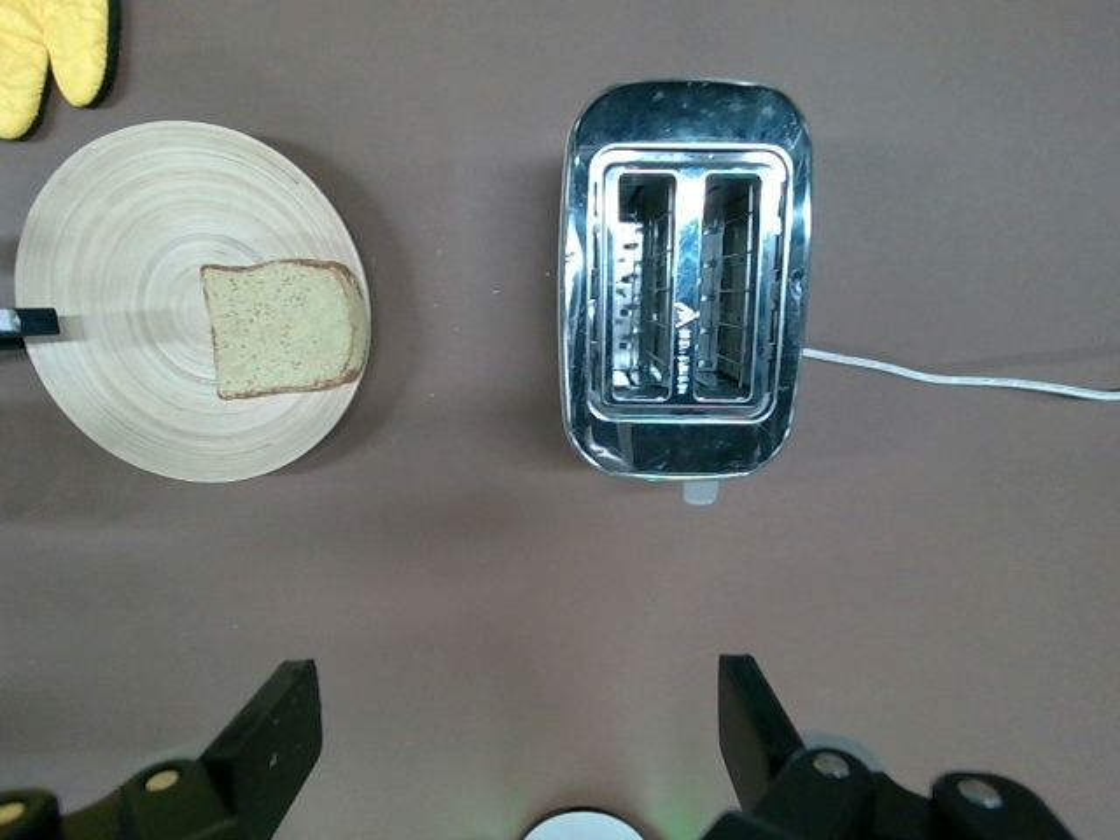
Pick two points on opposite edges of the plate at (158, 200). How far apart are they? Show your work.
Real size ~ 30.2 cm
Edges: (192, 123), (192, 480)
Size in the image = 480 - 123 = 357 px
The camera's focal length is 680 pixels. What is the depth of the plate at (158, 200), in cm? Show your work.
Distance = focal length * real size / size in the image = 680 * 30.2 / 357 = 57.5 cm
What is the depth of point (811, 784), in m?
0.10
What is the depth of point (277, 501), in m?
0.64
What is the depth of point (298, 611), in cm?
66.1
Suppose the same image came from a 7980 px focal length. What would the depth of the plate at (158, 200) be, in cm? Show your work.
Distance = focal length * real size / size in the image = 7980 * 30.2 / 357 = 675.1 cm
